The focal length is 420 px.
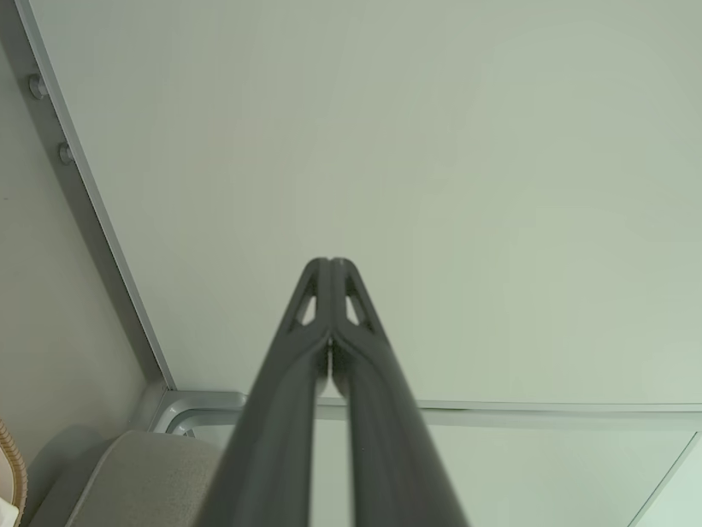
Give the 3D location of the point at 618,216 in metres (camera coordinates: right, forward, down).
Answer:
(0.397, 0.636, -0.071)

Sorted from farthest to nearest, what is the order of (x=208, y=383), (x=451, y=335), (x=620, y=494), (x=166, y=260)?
(x=620, y=494) > (x=208, y=383) > (x=451, y=335) > (x=166, y=260)

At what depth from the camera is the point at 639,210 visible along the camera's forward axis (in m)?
0.63

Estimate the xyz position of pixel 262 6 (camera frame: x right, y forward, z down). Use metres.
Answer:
(-0.109, 0.492, -0.321)

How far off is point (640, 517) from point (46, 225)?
1.52 meters

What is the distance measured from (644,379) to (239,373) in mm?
812

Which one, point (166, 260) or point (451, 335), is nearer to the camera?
point (166, 260)

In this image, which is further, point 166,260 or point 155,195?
point 166,260

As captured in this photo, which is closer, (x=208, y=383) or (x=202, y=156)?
(x=202, y=156)

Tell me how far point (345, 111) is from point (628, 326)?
0.62 meters

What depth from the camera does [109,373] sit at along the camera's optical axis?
2.648 ft

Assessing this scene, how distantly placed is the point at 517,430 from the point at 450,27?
0.81 metres

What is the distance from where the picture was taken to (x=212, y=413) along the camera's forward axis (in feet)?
3.11

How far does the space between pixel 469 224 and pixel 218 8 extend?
18.44 inches

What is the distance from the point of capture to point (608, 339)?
78.5 cm

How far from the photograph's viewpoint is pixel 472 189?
627 mm

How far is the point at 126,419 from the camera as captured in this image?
863 millimetres

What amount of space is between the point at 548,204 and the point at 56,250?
792 mm

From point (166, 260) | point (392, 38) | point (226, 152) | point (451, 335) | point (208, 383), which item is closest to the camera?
point (392, 38)

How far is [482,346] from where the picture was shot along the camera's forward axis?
81.8 centimetres

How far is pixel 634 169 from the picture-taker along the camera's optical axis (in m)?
0.59

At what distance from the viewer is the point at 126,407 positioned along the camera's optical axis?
86.3 cm

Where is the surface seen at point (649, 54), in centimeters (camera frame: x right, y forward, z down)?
(36.3, 50.7, -25.4)
